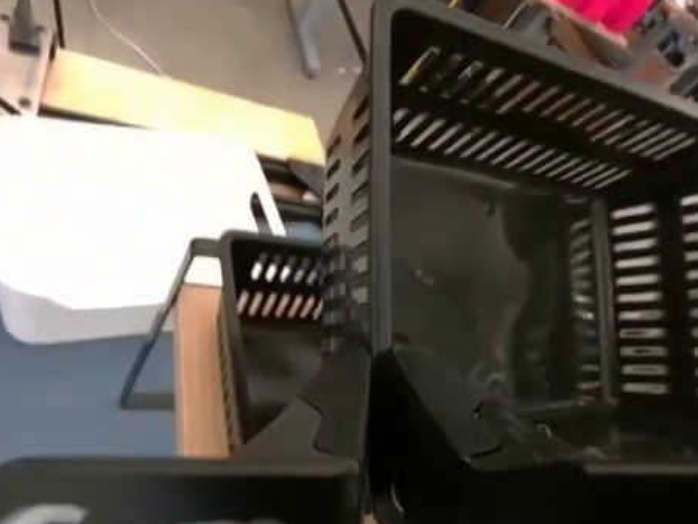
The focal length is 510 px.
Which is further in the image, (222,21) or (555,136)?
(222,21)

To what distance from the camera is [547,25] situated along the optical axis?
10.206ft

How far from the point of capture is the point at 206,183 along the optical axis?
0.395 m

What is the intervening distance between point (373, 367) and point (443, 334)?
0.088 m

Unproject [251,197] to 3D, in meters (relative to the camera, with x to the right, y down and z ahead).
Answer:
(-0.081, -0.053, 0.413)

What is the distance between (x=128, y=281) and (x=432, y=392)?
0.284 metres

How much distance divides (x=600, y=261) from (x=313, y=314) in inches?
4.88

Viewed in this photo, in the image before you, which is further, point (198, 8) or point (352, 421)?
point (198, 8)

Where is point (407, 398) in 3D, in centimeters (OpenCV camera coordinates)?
(0.9, 2.2, 8.1)

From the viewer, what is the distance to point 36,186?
0.307 metres

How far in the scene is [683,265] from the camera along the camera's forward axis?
19.1 centimetres

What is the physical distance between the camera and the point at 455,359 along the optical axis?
17.6cm

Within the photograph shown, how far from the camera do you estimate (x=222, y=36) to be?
7.548ft

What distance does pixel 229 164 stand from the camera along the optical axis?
16.22 inches

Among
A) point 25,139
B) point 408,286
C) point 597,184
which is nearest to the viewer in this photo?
point 408,286

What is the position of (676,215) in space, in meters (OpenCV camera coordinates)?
(0.123, -0.017, 0.195)

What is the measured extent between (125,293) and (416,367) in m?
0.270

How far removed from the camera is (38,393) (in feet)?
1.018

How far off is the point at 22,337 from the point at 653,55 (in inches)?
139.08

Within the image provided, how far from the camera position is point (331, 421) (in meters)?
0.066

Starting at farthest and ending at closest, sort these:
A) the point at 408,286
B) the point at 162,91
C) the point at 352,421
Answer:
the point at 162,91, the point at 408,286, the point at 352,421

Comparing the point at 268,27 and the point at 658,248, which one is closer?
the point at 658,248

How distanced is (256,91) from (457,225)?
85.68 inches
